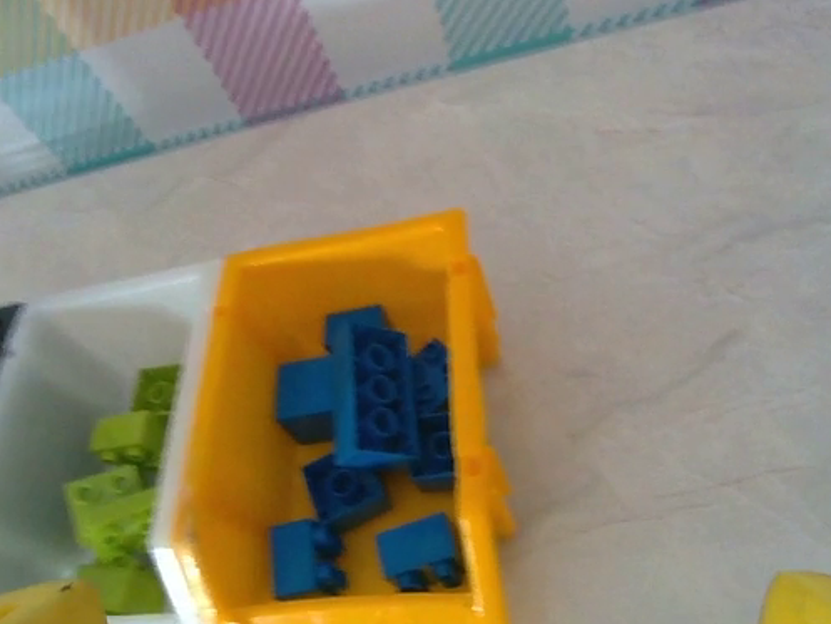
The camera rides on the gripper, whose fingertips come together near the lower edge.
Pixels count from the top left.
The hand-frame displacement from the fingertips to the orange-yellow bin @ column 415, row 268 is 0.2 in to the left, 0.9 in down and 9.0 in forward.
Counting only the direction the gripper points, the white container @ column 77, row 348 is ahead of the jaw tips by 10.3 in.
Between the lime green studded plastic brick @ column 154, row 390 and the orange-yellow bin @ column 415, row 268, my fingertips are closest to the orange-yellow bin.
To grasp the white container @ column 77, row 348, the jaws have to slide left.
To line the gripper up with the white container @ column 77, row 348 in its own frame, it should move 7.6 in to the left and 3.2 in down.
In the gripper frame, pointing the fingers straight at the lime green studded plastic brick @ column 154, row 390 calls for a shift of 5.9 in to the left and 4.0 in down.
